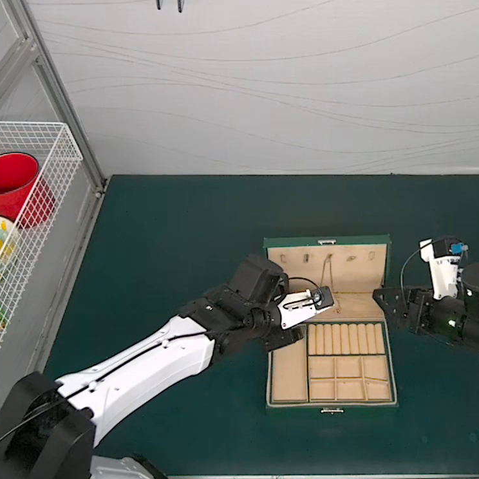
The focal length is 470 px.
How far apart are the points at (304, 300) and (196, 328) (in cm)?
19.0
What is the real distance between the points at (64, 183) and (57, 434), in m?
0.464
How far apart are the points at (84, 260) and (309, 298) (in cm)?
62.1
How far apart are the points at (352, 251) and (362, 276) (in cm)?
5.8
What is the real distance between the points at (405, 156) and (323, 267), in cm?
48.5
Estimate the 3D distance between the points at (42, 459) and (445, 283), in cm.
53.9
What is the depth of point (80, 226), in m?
1.191
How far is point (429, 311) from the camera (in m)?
0.690
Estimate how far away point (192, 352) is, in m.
0.560
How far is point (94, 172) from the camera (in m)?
1.214
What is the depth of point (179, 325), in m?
0.583
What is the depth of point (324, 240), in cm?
83.9
